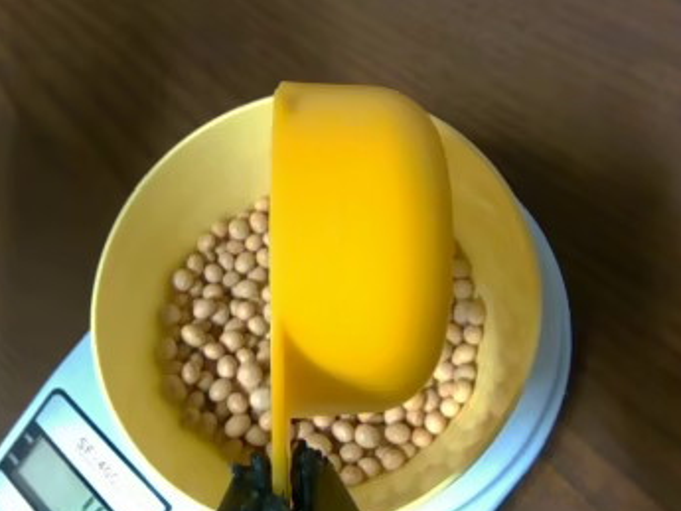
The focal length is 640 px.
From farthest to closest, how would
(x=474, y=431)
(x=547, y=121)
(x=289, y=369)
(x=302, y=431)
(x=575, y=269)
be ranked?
(x=547, y=121)
(x=575, y=269)
(x=302, y=431)
(x=474, y=431)
(x=289, y=369)

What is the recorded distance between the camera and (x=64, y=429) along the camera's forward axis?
23.2 cm

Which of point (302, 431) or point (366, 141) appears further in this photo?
point (302, 431)

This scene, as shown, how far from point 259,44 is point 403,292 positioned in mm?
230

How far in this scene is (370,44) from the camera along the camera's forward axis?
0.29 metres

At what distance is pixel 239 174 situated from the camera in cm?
20.5

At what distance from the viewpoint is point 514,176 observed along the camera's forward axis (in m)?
0.26

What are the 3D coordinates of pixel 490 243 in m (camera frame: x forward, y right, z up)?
(0.174, 0.039, 0.003)

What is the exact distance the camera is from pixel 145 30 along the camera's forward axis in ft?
1.04

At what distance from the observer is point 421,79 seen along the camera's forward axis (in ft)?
0.92

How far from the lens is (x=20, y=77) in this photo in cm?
32.2

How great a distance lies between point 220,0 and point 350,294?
0.26m

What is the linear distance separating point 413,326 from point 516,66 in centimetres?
20.3

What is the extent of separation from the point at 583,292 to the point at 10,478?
0.23 metres

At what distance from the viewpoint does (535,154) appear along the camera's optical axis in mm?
261

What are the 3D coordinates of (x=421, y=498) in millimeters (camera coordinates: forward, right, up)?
(146, 18, -56)

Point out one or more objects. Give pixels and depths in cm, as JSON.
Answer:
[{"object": "bowl", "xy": [131, 251], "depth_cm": 18.7}]

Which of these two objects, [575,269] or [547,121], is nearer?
[575,269]
